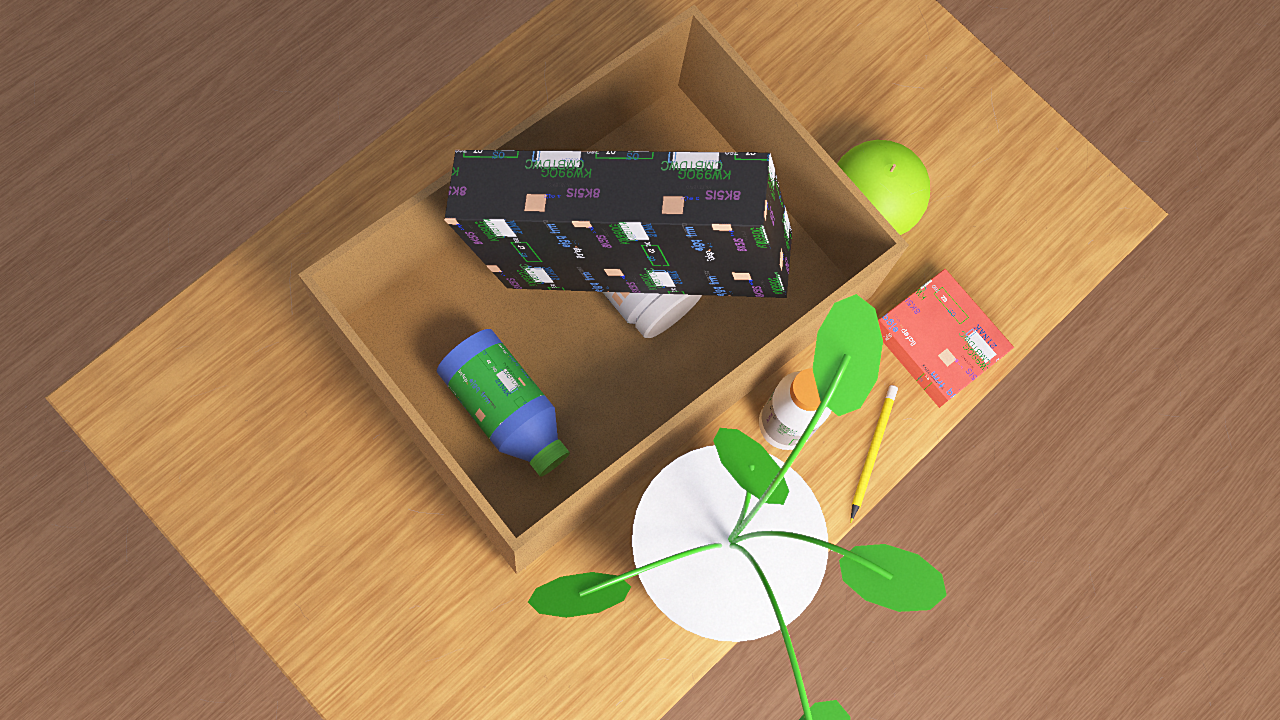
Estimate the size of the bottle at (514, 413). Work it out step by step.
Real span ≈ 12.1 cm
Edges: (459, 345), (556, 466)
Span in the image = √((556 - 459)² + (466 - 345)²) = 155 px
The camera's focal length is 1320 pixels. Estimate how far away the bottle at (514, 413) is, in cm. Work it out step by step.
Distance = focal length × real span / span in the image = 1320 × 12.1 / 155 = 103.0 cm
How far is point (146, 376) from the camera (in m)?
1.06
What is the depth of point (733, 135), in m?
1.14
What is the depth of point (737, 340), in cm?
110.4
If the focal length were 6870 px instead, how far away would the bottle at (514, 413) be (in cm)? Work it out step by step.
Distance = focal length × real span / span in the image = 6870 × 12.1 / 155 = 536.3 cm
